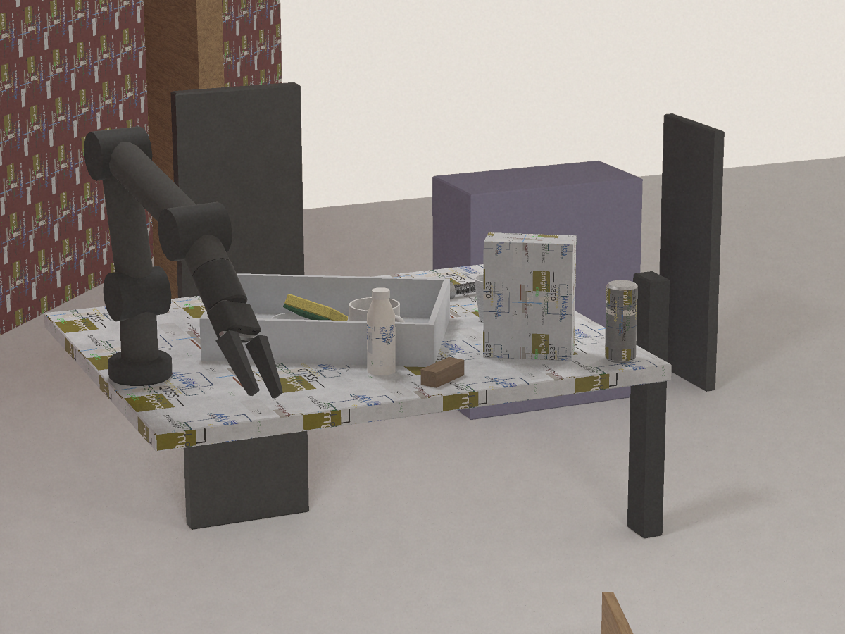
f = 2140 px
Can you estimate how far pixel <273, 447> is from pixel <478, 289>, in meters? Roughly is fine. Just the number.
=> 1.5
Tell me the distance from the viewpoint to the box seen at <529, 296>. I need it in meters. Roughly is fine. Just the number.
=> 3.6
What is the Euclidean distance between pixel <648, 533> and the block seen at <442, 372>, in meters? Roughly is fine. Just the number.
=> 1.7
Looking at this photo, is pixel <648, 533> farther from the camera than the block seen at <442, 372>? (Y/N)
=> Y
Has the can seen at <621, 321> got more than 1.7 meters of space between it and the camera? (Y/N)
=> Y
